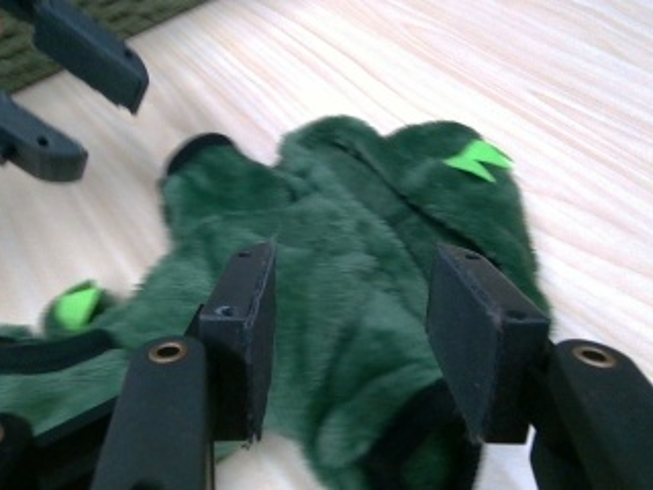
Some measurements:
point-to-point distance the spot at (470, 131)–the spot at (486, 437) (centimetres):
15.9
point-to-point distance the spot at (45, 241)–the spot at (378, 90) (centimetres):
20.5
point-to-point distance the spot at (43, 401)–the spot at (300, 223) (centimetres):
10.3
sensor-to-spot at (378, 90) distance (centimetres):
26.9
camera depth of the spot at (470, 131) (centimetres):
20.4
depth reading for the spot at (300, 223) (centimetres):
17.6
